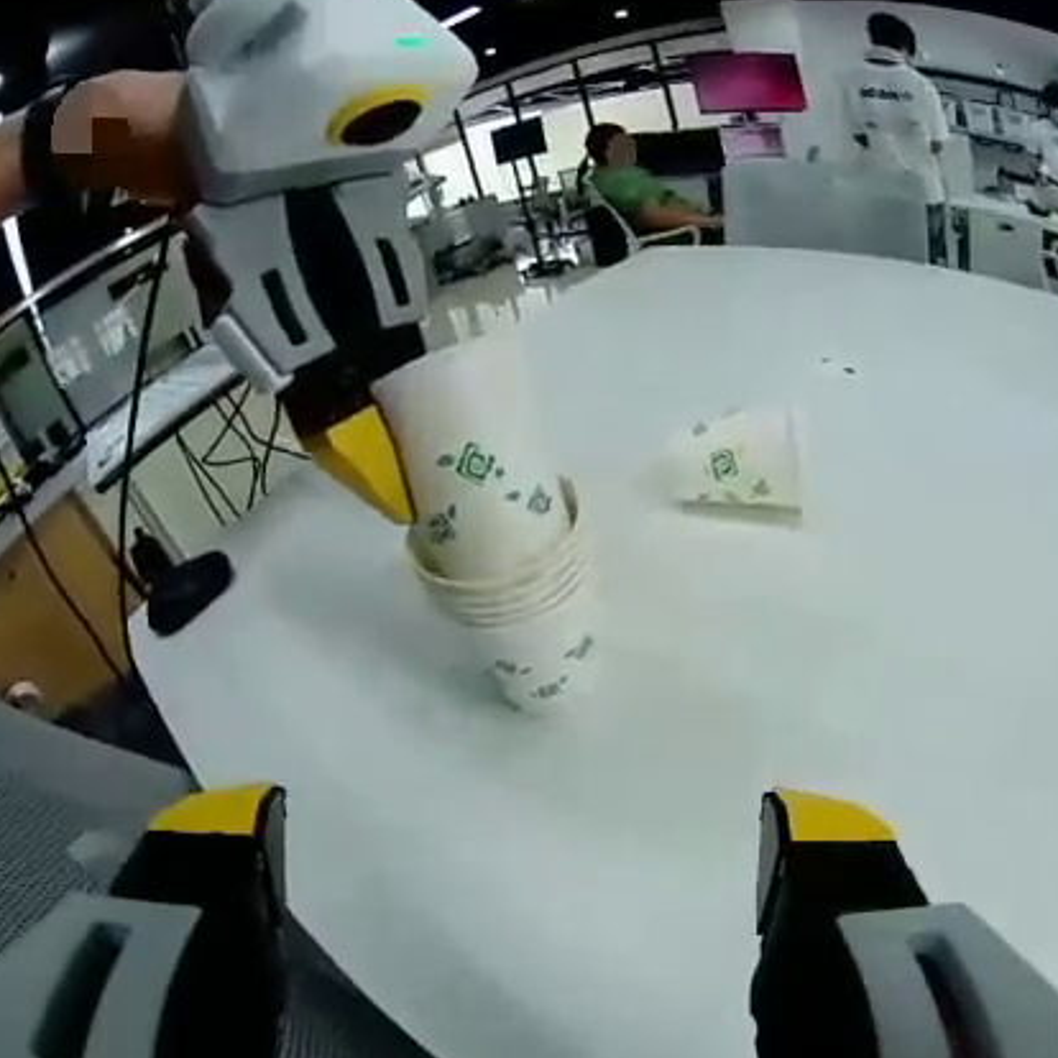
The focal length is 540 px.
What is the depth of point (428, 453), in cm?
17.9
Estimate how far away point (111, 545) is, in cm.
143.0
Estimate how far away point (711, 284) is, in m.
0.75
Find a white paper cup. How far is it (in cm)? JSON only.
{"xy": [456, 405], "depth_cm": 17.4}
